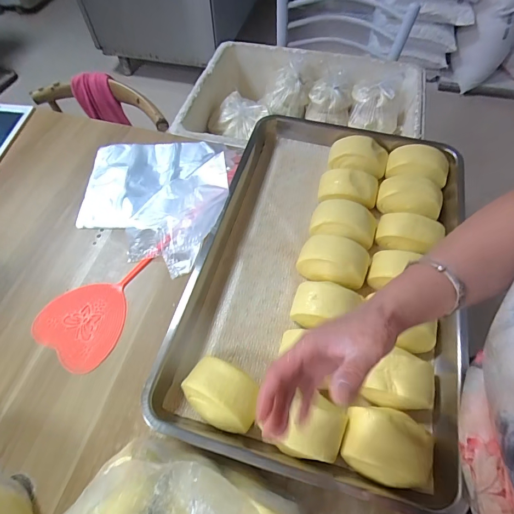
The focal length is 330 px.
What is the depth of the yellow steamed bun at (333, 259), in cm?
53.1
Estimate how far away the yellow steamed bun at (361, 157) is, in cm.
64.1
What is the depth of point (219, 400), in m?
0.406
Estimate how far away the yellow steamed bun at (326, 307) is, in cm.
50.2
